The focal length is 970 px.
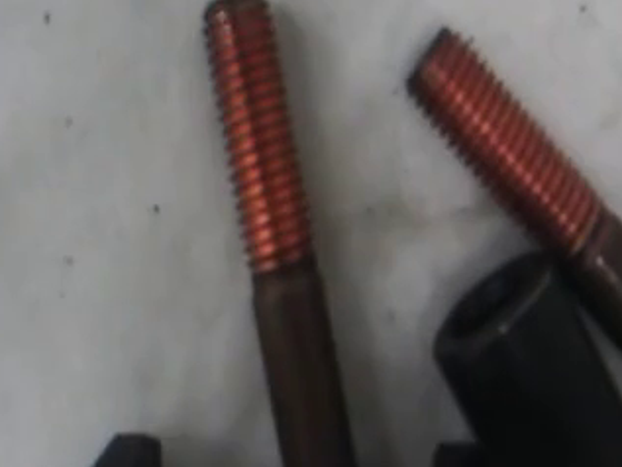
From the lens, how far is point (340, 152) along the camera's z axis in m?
0.121

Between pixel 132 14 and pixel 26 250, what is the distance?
1.23 inches

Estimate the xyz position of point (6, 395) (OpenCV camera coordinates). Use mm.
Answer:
(-37, 20, 119)

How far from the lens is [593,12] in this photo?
0.404ft

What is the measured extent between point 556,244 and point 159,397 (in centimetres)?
5.2

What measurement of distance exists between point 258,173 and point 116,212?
2.0 cm

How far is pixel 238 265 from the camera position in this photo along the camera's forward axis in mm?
120

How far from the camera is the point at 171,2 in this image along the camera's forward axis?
117 millimetres

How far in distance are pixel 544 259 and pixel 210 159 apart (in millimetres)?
42

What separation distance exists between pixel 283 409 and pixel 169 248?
24 millimetres

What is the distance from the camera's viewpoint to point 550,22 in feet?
0.403

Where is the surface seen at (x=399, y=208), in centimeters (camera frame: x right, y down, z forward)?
(1.1, -0.3, 12.3)

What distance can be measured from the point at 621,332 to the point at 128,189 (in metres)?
0.063

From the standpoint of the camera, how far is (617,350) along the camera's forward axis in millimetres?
124

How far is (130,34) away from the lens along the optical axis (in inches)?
4.58

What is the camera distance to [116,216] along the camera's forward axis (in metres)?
0.118

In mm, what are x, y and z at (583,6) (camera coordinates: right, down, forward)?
(34, -28, 123)

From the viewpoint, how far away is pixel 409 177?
12.3 centimetres
